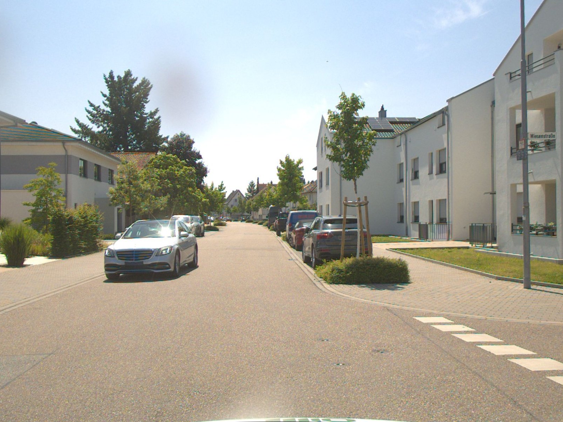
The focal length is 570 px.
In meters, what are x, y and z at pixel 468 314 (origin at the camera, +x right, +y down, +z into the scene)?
(3.02, 1.59, 9.18)

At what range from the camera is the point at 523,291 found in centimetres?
1138

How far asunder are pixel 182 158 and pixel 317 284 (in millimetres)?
66183

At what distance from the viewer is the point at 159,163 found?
2423 inches

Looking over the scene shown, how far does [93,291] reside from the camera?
12.8 meters

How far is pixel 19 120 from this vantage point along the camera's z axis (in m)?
27.9

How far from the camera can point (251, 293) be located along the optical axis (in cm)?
1183

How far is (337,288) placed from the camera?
12.6 metres

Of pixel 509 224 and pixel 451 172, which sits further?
pixel 451 172

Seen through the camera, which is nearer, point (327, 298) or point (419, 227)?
point (327, 298)

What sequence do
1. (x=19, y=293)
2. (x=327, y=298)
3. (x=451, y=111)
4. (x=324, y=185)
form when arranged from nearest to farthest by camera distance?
(x=327, y=298), (x=19, y=293), (x=451, y=111), (x=324, y=185)

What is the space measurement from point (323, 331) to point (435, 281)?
6.66 meters

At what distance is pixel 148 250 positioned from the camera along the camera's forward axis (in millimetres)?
14855

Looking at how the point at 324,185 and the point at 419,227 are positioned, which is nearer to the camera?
the point at 419,227

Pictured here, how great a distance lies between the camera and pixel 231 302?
33.8 feet

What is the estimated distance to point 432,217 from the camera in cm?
3607

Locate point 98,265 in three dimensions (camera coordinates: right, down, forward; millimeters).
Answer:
(-6422, 1824, 19932)

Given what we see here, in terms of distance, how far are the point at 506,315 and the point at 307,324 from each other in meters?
3.39

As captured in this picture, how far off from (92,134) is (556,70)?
68790 mm

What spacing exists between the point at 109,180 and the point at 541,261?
1514 inches

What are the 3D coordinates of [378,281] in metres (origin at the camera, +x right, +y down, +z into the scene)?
(2.30, 1.60, 13.54)

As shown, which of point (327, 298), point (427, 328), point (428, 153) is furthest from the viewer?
point (428, 153)

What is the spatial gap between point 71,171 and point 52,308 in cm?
2993
